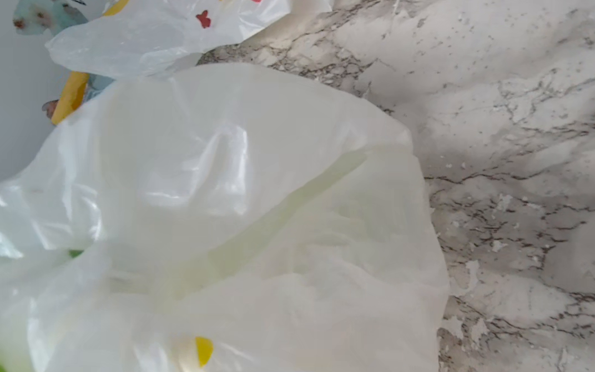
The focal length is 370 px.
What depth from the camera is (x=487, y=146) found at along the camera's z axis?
0.741 ft

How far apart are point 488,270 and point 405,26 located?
7.35 inches

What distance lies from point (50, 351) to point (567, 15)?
0.963 ft

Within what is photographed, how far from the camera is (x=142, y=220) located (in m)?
0.14

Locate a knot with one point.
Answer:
(144, 279)

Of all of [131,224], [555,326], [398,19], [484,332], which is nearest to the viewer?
[131,224]

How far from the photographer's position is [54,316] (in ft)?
0.38

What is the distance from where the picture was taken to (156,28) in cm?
39.8

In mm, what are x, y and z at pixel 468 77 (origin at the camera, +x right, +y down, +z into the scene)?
(118, -70, 249)

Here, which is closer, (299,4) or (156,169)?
(156,169)

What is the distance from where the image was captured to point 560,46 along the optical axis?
0.706 feet

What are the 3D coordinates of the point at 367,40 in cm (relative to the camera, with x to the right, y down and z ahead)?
(6.0, -10.9, 31.5)

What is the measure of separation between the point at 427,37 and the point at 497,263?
6.53 inches

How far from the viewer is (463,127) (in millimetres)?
241

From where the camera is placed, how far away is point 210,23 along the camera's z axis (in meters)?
0.37

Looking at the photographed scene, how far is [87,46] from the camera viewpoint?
412 mm

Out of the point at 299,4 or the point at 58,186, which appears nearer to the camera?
the point at 58,186

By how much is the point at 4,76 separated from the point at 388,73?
0.60 metres
